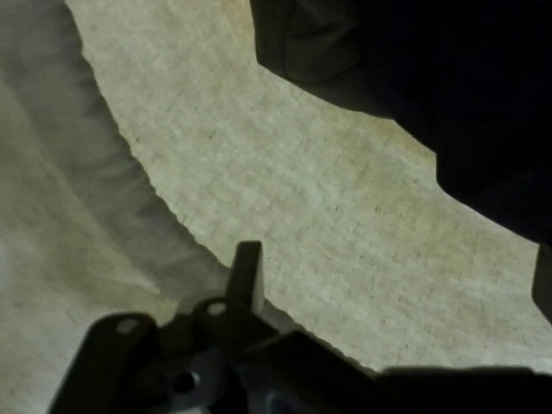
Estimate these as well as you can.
Question: Estimate how far from the lens the point at (128, 90) is.
Answer: ~22cm

Question: hey which is further back, the point at (237, 266) or the point at (112, 238)
Answer: The point at (112, 238)

Question: the camera and the point at (227, 75) more than 10cm apart?
Answer: Yes

Question: What's the distance from my viewpoint to the point at (159, 75)?
Answer: ~23cm

Question: Compute the depth of the point at (456, 355) in camera coordinates.
Answer: ~25cm

Question: How far from the point at (112, 238) is the point at (128, 90)?
Answer: ~7cm

